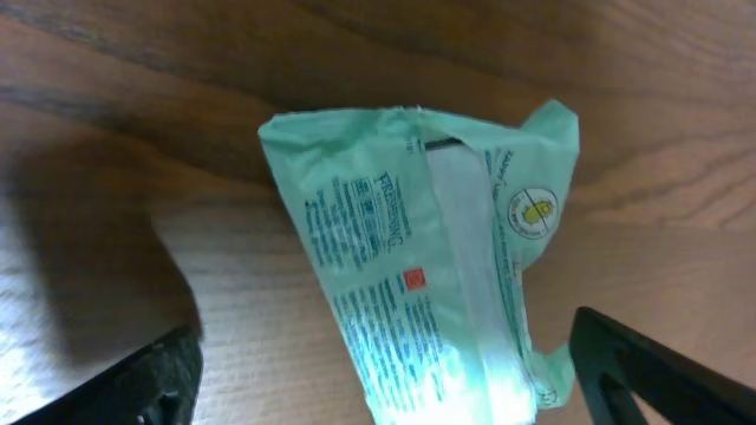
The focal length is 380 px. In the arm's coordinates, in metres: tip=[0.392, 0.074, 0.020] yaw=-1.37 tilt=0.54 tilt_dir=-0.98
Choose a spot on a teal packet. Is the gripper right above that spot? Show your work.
Teal packet: pixel (423, 190)
Going straight down, the gripper lands at: (366, 343)
Offset right in the picture: about 0.013 m
Offset up in the picture: about 0.039 m
Picture right, in the arm's axes = (cos(yaw), sin(yaw)) = (cos(-1.37), sin(-1.37)) = (0.199, -0.980)
Picture up, in the arm's axes = (-sin(yaw), cos(yaw)) = (0.980, 0.199)
Move = offset right * picture right + offset up * picture up = 0.013 * (0.199, -0.980) + 0.039 * (0.980, 0.199) = (0.041, -0.005) m
New position = tip + move = (0.392, 0.074) + (0.041, -0.005) = (0.433, 0.069) m
Distance to move = sqrt(0.041^2 + (-0.005)^2) = 0.041 m
Lined up (within 0.02 m)? 0.041 >= 0.02, so no
